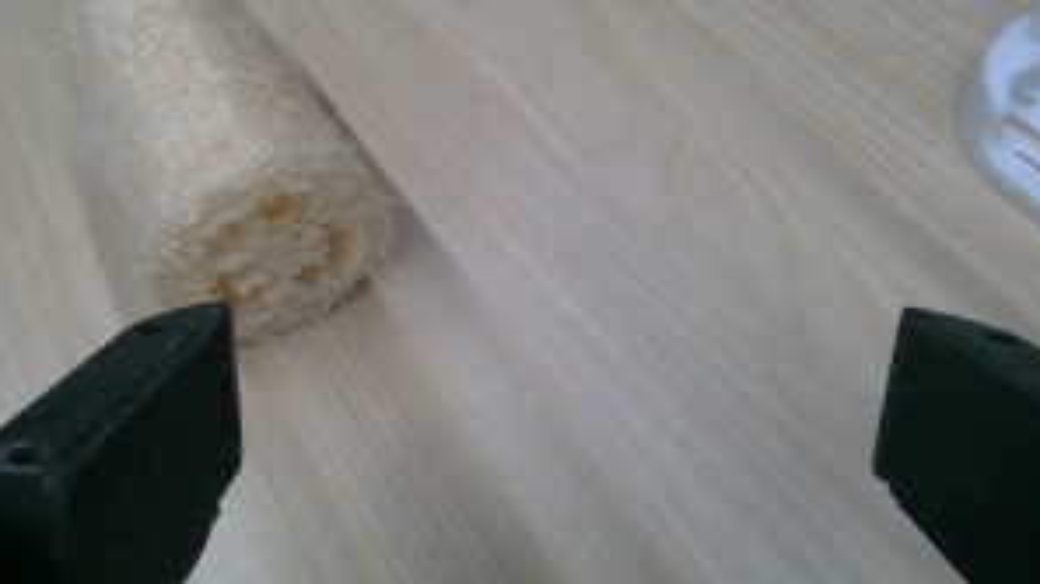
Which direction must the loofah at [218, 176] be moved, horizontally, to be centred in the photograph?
Right.
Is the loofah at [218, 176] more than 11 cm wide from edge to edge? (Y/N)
N.
